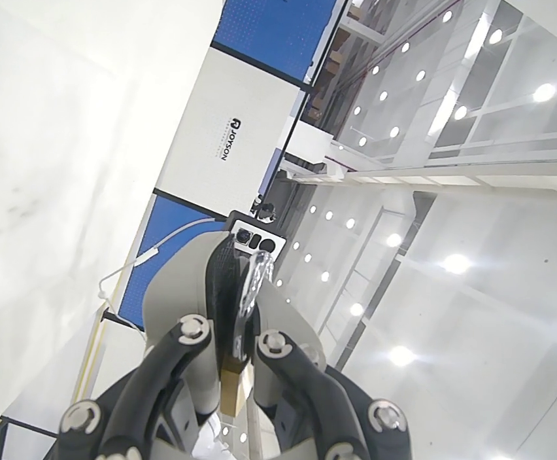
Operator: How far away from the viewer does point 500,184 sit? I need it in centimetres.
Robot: 644.1 cm.
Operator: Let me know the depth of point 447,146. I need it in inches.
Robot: 275.1 in.
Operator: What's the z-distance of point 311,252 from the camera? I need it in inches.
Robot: 386.9 in.
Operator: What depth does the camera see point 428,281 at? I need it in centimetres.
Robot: 691.3 cm.
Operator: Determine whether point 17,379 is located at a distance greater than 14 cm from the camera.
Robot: Yes.
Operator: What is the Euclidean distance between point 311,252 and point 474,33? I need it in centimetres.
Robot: 617.0 cm.
